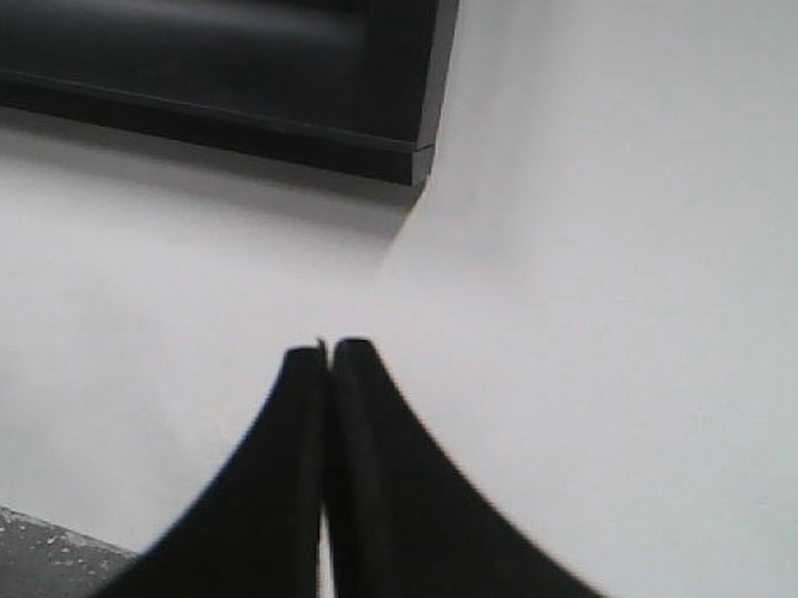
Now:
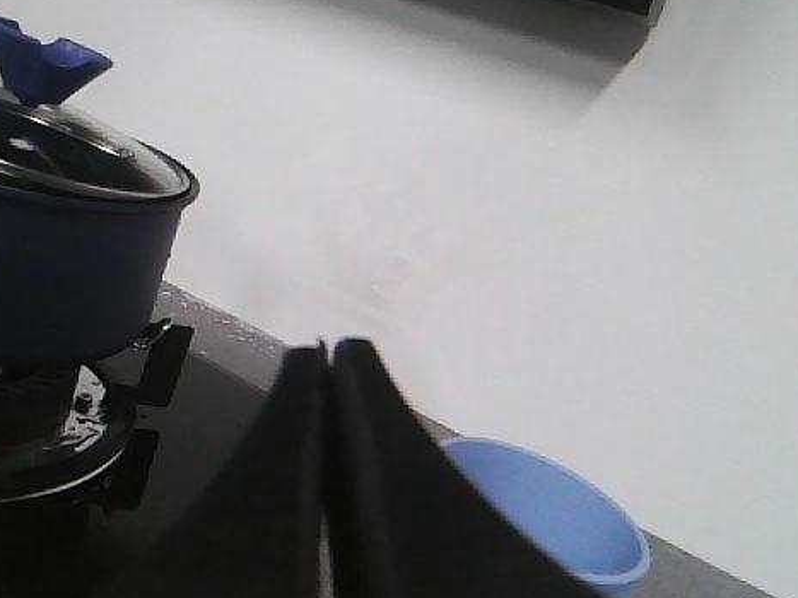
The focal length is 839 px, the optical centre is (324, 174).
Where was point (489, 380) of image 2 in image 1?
hidden
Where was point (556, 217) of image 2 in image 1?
hidden
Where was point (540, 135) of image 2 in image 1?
[342, 293]
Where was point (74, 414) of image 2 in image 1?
out of view
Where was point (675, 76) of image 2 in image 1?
[462, 217]
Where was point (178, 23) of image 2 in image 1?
out of view
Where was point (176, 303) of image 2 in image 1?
out of view
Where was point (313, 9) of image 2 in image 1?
[80, 184]
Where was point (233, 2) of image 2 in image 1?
out of view
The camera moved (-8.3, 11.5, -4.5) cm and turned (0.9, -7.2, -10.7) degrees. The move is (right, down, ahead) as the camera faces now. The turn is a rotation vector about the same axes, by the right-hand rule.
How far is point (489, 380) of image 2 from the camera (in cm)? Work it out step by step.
Same point in image 1: hidden, so can't triangulate
Estimated depth ~ 58.6 cm
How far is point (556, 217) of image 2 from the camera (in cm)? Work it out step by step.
Same point in image 1: hidden, so can't triangulate
Estimated depth ~ 56.1 cm
